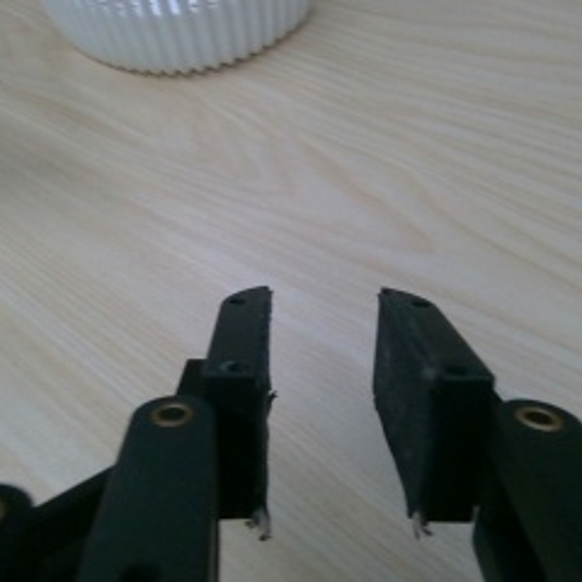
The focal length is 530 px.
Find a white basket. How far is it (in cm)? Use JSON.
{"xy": [141, 35], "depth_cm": 22.8}
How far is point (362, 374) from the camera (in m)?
0.159
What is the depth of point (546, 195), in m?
0.188
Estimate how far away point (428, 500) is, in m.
0.075
